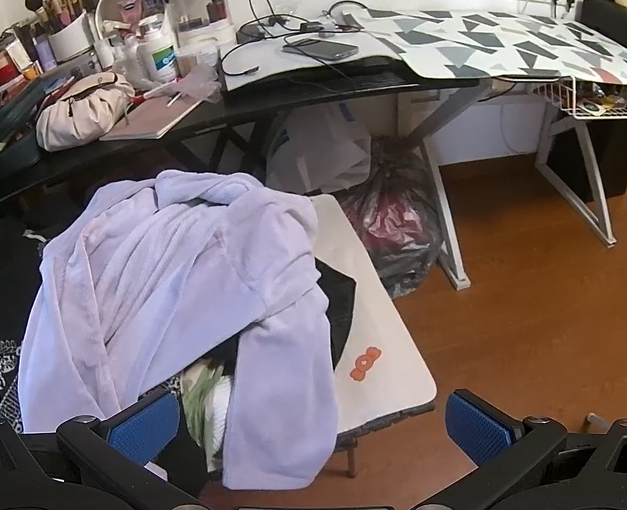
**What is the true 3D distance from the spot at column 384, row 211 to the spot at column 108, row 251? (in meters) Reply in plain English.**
They're about 0.927 m apart.

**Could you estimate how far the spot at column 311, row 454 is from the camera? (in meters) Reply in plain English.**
Estimated at 0.541 m.

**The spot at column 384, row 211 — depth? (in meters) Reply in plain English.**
It's 1.305 m away.

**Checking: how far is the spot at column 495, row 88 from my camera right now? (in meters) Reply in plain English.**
Around 0.888 m.

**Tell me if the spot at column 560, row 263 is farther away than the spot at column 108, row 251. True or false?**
True

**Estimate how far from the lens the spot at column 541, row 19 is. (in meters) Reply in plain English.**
It's about 1.277 m away.

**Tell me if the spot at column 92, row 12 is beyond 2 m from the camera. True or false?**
False

